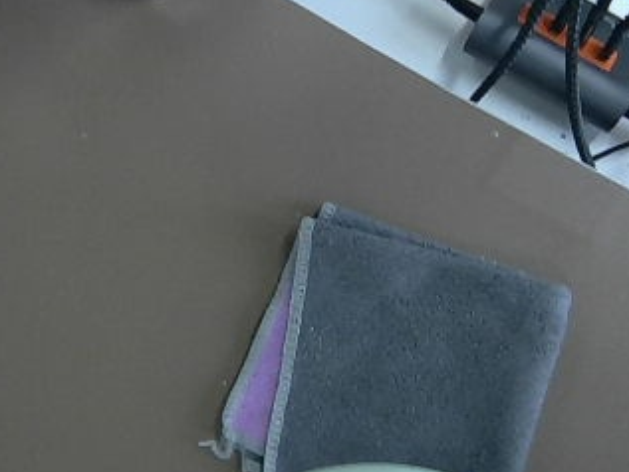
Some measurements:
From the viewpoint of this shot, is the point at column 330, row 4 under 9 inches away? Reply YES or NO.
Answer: NO.
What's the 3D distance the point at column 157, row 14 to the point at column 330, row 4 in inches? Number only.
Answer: 5.3
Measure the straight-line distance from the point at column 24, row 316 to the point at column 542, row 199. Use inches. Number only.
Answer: 9.5
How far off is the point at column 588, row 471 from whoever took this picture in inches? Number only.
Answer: 16.0
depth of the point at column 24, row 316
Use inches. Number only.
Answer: 16.6
